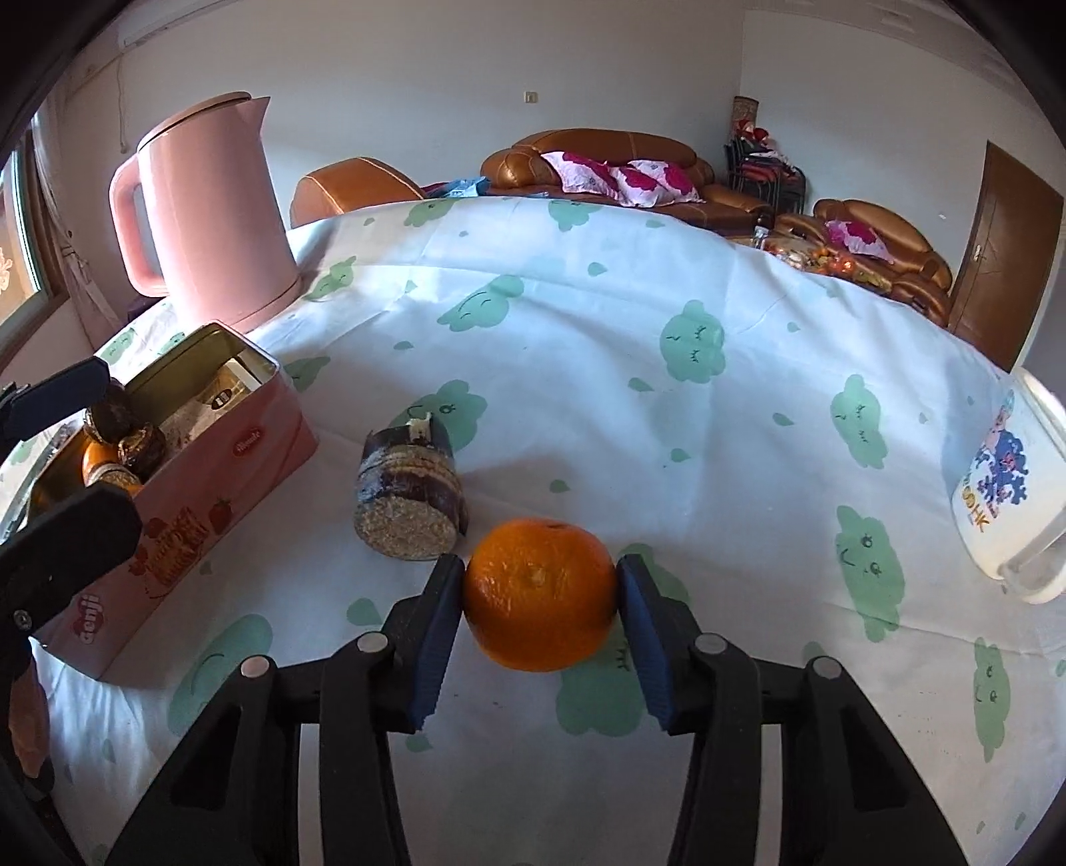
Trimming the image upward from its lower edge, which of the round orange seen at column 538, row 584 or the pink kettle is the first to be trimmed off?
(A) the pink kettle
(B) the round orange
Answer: (B)
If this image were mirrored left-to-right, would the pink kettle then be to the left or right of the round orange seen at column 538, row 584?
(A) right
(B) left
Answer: (A)
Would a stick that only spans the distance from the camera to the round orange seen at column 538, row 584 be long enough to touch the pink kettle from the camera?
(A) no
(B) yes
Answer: (A)
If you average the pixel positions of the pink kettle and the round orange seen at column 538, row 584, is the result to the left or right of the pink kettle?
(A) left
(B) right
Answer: (B)
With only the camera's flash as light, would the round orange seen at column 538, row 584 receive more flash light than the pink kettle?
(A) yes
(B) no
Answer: (A)
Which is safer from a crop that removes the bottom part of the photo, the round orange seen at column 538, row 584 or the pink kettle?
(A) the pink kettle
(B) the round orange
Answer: (A)
